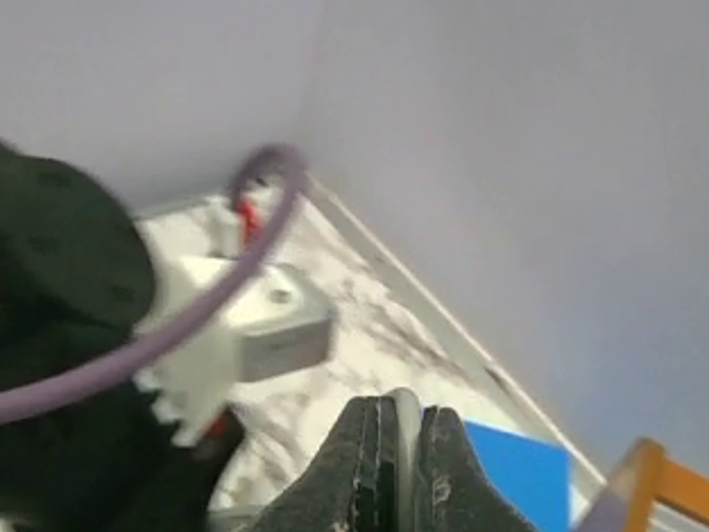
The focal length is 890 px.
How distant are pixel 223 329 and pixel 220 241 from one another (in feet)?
1.808

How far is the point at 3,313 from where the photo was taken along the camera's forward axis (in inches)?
9.84

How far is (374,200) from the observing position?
0.935 m

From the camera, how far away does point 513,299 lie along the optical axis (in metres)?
0.803

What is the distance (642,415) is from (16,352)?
0.570 meters

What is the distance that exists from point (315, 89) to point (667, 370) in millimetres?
485

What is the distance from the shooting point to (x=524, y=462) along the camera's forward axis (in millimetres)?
753

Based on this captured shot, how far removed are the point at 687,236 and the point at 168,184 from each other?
0.541m

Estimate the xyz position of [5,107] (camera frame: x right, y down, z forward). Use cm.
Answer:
(-28.7, -13.1, 77.8)

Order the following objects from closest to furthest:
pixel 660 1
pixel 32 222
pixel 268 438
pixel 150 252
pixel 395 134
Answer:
pixel 32 222, pixel 150 252, pixel 660 1, pixel 268 438, pixel 395 134

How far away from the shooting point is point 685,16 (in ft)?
1.906

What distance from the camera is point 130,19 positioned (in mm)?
793

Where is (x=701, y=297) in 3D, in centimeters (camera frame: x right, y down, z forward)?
(25.5, 2.3, 63.1)

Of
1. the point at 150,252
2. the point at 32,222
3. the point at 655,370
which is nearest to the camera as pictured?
the point at 32,222

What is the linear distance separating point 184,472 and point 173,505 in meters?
0.018

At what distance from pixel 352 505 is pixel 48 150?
0.794 meters

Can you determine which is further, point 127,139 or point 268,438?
point 127,139

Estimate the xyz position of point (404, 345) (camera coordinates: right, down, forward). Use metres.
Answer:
(0.048, 0.075, 0.837)

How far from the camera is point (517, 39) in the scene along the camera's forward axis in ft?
2.329

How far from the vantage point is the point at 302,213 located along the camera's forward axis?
3.114 feet

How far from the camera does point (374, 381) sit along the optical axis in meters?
0.796

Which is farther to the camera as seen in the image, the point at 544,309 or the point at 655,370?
the point at 544,309

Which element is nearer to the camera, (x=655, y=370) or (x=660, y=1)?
(x=660, y=1)
